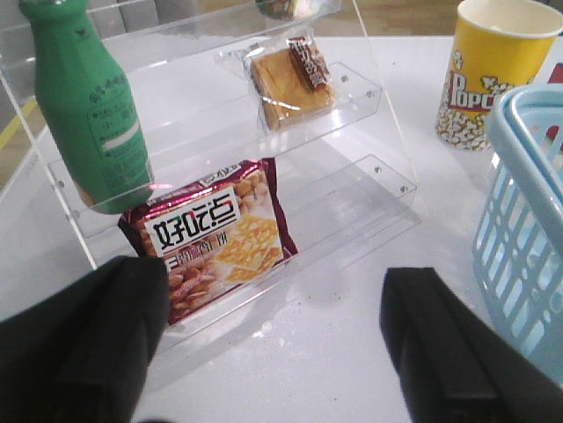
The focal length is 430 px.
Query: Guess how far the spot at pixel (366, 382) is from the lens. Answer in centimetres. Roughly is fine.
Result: Maybe 38 centimetres.
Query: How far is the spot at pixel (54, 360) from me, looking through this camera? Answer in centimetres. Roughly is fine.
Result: Approximately 7 centimetres.
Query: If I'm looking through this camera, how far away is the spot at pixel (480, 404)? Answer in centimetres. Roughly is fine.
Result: That's 7 centimetres.
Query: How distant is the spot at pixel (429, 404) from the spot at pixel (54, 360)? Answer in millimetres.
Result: ~66 millimetres
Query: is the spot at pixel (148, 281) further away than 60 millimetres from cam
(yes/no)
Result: Yes.
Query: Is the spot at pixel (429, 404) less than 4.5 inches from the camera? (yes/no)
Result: Yes.
